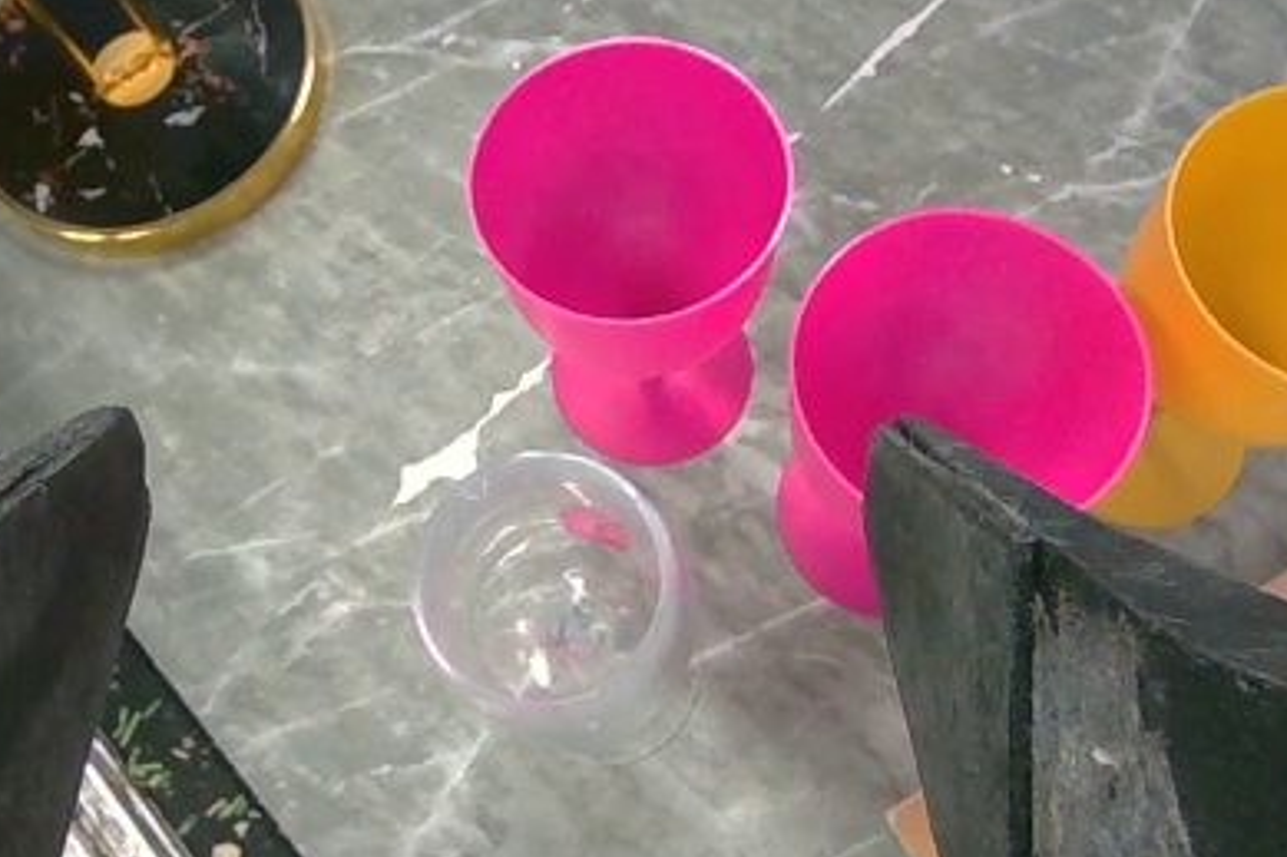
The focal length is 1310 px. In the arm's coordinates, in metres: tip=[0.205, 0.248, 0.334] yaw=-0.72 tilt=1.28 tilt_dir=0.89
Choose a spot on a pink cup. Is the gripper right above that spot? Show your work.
Pink cup: at (636, 163)
Where the gripper would land: (664, 693)
Offset right in the image ≈ 0.001 m
Offset up in the image ≈ 0.141 m
Image right, in the arm's axes = (cos(yaw), sin(yaw)) = (cos(-0.72), sin(-0.72)) = (0.752, -0.659)
Image up, in the arm's axes = (-sin(yaw), cos(yaw)) = (0.659, 0.752)
Move = offset right × image right + offset up × image up = 0.001 × (0.752, -0.659) + 0.141 × (0.659, 0.752) = (0.094, 0.105) m
New position = tip + move = (0.205, 0.248) + (0.094, 0.105) = (0.299, 0.353) m
Distance to move = √(0.094² + 0.105²) = 0.141 m
Lined up (within 0.02 m)? 0.141 ≥ 0.02, so no
